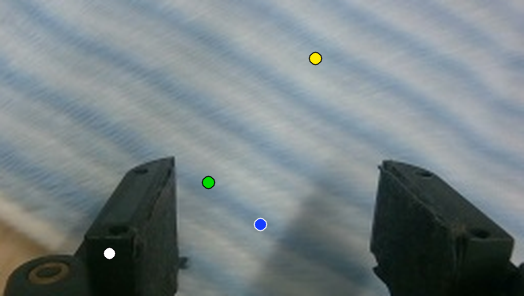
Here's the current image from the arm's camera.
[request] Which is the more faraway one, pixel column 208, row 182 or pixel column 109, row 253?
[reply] pixel column 208, row 182
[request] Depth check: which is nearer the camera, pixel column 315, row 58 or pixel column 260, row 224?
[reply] pixel column 260, row 224
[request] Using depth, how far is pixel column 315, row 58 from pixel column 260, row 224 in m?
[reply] 0.062
